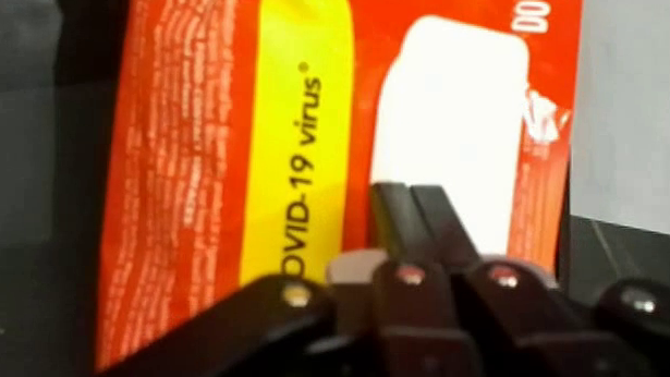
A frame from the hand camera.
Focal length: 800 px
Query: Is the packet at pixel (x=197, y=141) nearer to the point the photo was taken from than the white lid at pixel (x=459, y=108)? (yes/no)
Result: yes
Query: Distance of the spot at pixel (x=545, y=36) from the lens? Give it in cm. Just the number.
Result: 21.8
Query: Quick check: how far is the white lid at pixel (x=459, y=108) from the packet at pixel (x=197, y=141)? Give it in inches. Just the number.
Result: 2.8
